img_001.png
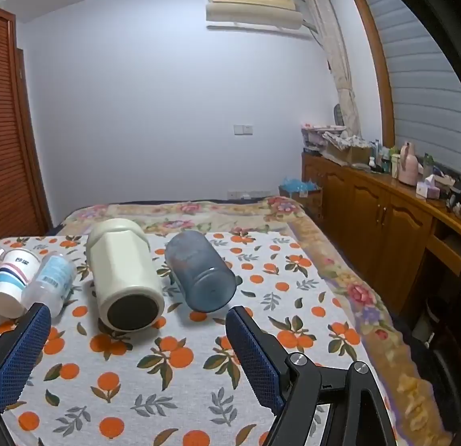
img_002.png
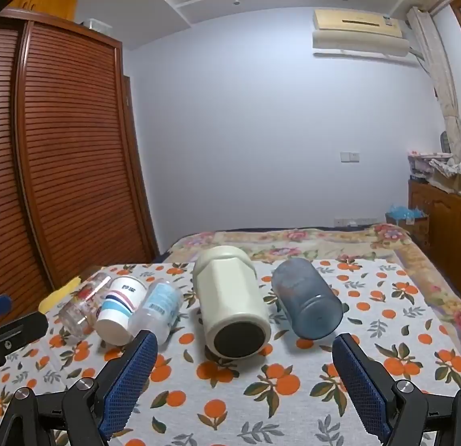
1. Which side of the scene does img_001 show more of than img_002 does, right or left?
right
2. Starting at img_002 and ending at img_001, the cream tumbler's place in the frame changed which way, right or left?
left
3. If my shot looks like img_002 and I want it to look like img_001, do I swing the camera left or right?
right
